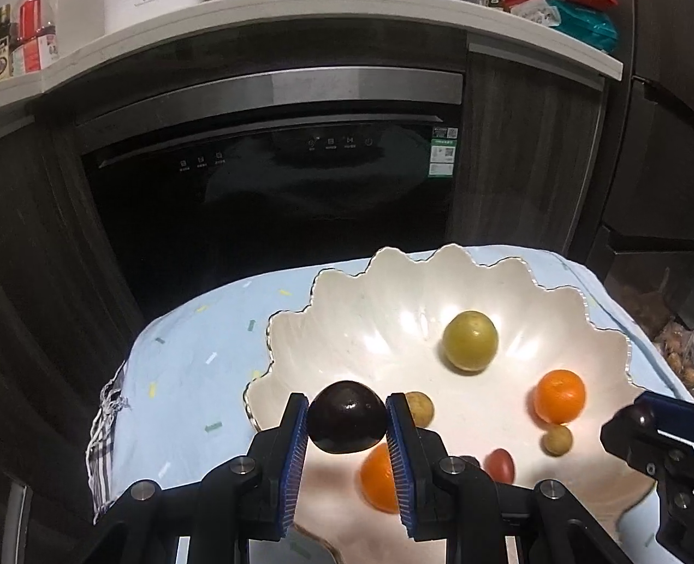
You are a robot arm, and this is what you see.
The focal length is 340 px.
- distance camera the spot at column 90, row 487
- The camera's distance to the spot at column 90, row 487 comes out to 16.9 cm.
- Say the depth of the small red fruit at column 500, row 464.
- From the lens, the small red fruit at column 500, row 464 is about 17.5 cm away.
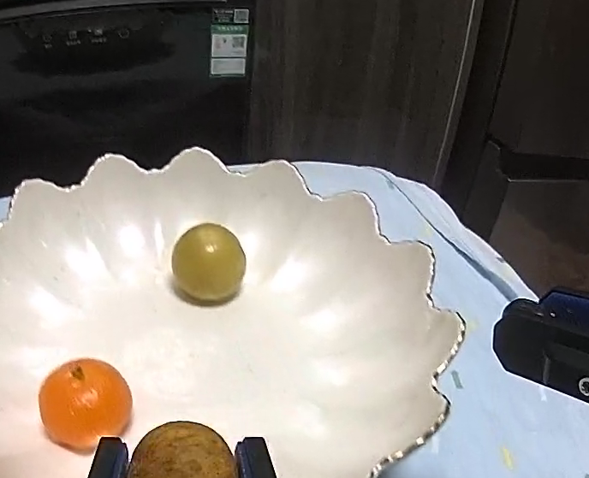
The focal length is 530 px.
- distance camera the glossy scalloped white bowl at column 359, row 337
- The camera's distance to the glossy scalloped white bowl at column 359, row 337 comes out to 31.0 cm.
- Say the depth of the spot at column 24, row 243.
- From the lens, the spot at column 24, row 243 is about 29.7 cm away.
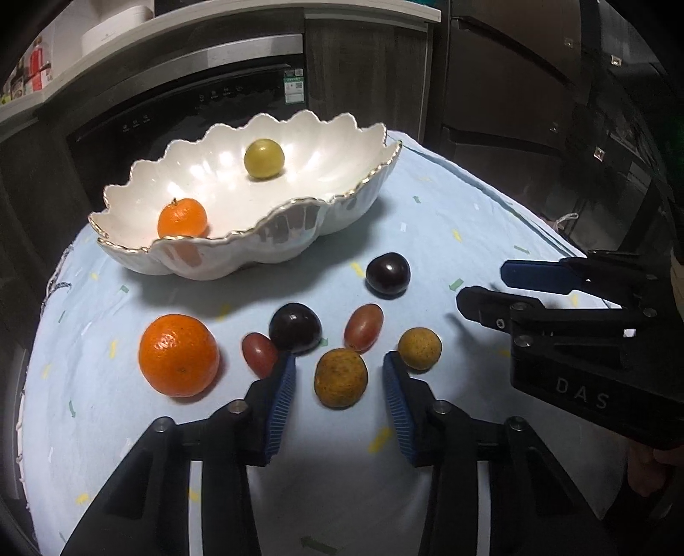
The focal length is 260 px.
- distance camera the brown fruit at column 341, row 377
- The camera's distance to the brown fruit at column 341, row 377 comes out to 10.7 cm.
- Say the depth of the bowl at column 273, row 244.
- From the lens, the bowl at column 273, row 244 is about 13.0 cm away.
